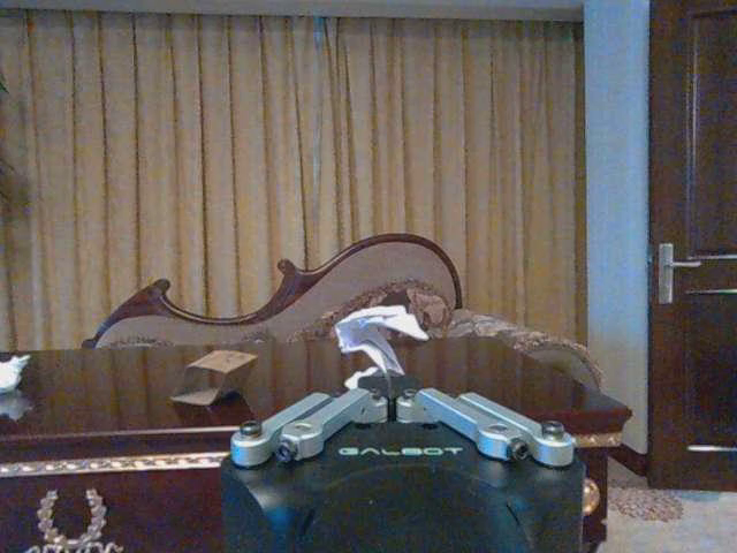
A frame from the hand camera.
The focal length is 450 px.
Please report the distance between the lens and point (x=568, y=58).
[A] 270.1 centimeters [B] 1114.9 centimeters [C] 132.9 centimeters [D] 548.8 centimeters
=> A
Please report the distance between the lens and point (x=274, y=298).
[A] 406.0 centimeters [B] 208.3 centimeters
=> B
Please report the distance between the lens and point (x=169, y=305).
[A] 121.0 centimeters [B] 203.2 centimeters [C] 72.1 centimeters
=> B
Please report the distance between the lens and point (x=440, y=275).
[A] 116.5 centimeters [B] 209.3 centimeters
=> B
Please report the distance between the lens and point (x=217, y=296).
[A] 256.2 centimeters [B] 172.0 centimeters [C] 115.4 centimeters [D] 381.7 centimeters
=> A
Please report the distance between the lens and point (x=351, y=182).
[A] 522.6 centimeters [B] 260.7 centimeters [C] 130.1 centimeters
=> B
